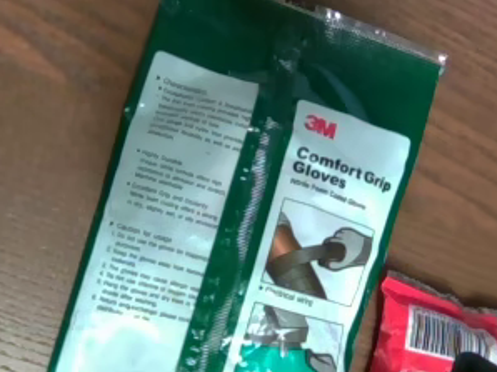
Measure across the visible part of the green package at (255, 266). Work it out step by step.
Physical span ≈ 13.1 cm
Edges: (94, 219), (367, 300)
Apparent span = sqrt((367 - 94)^2 + (300 - 219)^2) = 285 px
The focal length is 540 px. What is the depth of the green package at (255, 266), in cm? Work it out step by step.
Depth = focal length * physical span / apparent span = 540 * 13.1 / 285 = 24.8 cm
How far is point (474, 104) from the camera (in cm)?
28.2
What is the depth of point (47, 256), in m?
0.24
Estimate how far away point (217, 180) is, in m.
0.24
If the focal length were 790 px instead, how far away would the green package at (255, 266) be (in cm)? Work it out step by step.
Depth = focal length * physical span / apparent span = 790 * 13.1 / 285 = 36.3 cm
